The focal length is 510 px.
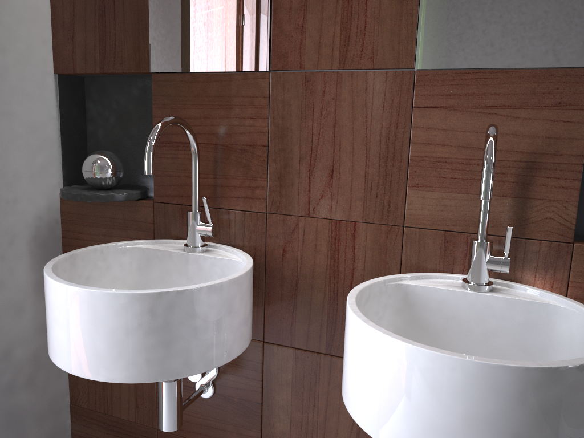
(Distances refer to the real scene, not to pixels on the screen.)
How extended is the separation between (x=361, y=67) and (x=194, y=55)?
0.40 m

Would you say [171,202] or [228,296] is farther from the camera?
[171,202]

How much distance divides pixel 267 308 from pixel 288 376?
0.56ft

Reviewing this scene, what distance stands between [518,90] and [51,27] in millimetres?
1148

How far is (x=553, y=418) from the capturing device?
0.64 m

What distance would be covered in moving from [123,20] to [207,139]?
0.37 metres

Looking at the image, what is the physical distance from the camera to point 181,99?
3.98 feet

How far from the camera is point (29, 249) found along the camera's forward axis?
4.35 feet

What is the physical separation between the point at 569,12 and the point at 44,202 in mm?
1284

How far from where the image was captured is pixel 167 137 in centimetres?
124

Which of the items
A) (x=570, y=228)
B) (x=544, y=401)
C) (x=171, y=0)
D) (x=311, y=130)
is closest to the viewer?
(x=544, y=401)

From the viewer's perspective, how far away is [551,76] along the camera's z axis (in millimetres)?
919

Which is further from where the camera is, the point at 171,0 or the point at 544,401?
the point at 171,0

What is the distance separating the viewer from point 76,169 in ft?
4.76

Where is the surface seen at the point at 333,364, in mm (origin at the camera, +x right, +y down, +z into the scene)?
(97, 335, 1169)

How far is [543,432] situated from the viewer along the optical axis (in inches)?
25.4

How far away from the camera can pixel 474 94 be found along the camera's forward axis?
97cm

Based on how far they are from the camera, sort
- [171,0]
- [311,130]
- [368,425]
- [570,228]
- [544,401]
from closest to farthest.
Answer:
[544,401] → [368,425] → [570,228] → [311,130] → [171,0]

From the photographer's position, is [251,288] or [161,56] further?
[161,56]

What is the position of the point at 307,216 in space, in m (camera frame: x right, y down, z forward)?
(0.03, -0.01, 1.14)

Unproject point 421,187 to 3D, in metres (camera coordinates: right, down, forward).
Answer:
(0.27, -0.06, 1.03)

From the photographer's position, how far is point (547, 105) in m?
0.93

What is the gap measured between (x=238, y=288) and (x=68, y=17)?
0.87m
